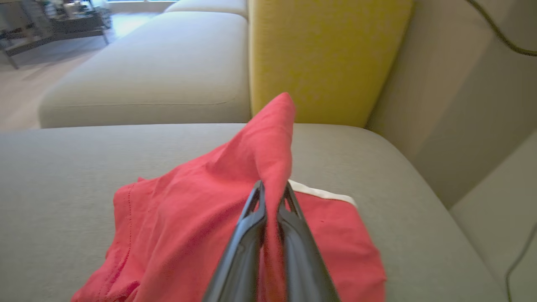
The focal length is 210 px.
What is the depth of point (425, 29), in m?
0.31
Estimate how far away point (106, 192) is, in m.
0.25
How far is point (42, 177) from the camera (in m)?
0.26
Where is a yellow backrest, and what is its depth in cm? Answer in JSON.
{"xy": [325, 42], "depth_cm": 35.0}
